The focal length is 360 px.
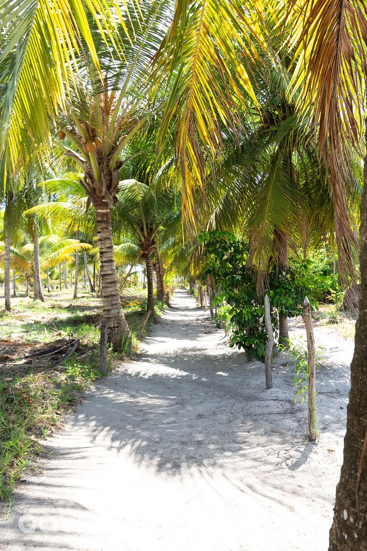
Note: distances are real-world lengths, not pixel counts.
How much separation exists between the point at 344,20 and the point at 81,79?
2967 mm

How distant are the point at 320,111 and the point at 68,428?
4.16m

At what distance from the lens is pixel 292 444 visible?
12.7ft

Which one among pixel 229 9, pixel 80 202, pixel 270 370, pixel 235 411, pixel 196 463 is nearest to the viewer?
pixel 229 9

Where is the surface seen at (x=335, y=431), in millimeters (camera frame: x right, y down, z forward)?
(1726, 1762, 4100)

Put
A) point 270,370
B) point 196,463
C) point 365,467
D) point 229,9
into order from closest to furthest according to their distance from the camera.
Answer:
point 365,467 → point 229,9 → point 196,463 → point 270,370

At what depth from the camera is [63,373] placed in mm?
5746

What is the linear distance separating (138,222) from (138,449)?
1000 centimetres

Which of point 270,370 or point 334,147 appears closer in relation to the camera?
point 334,147

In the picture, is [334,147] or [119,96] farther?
[119,96]

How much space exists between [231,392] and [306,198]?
11.9 feet

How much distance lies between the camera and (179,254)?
18727 mm

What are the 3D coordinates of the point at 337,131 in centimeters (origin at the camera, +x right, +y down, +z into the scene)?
(97, -90, 225)

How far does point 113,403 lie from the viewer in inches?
209

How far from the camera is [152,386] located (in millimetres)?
6347

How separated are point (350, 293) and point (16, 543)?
3.44 meters

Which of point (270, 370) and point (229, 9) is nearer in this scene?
point (229, 9)

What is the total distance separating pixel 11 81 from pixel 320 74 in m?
1.93

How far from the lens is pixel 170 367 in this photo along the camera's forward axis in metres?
7.77

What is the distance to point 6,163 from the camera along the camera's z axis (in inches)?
101

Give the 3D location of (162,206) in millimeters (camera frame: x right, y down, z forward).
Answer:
(-715, -2384, 12396)

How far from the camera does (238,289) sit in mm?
7186

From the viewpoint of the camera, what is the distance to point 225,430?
4.43 meters
